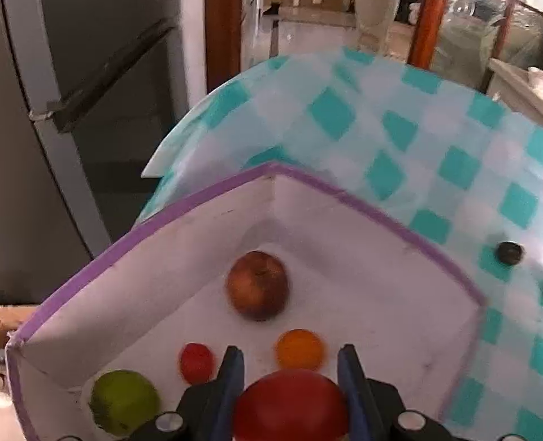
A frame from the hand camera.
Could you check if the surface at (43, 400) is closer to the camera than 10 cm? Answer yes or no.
No
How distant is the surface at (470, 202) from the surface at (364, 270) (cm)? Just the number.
26.0
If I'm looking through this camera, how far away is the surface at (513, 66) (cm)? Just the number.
95.8
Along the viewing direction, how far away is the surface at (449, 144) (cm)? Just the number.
47.9
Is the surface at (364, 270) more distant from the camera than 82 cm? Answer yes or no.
No
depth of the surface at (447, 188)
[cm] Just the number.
48.4
